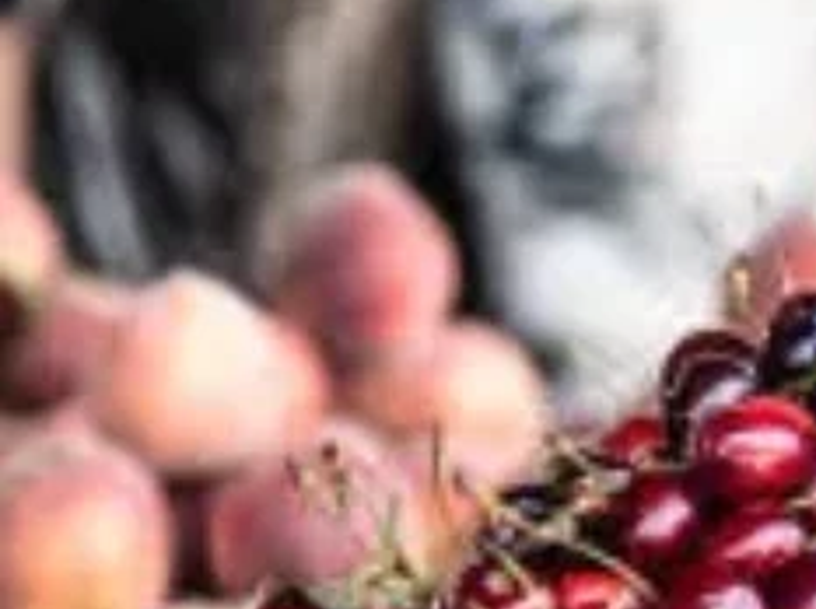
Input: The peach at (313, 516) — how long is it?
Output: 0.06 metres.
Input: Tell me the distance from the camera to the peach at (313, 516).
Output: 1.89 metres.
